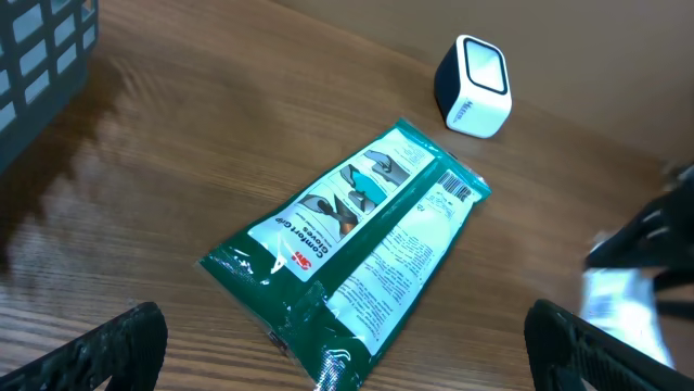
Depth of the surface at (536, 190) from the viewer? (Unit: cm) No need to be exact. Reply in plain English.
The camera is separated from the surface at (536, 190) by 49 centimeters.

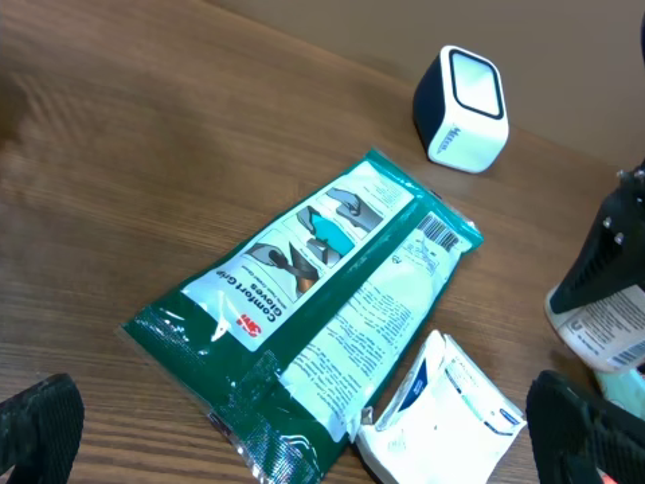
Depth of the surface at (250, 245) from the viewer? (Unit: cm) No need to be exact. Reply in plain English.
The camera is separated from the surface at (250, 245) by 31 centimeters.

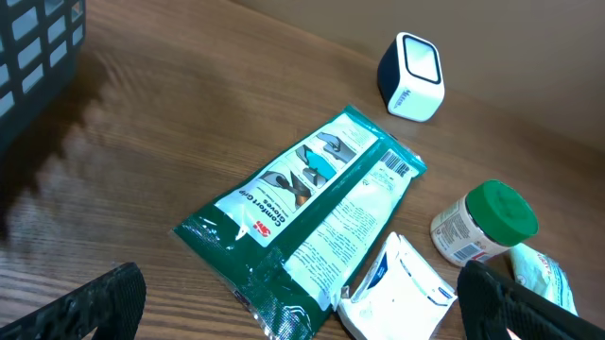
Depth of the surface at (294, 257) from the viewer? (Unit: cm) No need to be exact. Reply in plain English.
The camera is separated from the surface at (294, 257) by 26 centimeters.

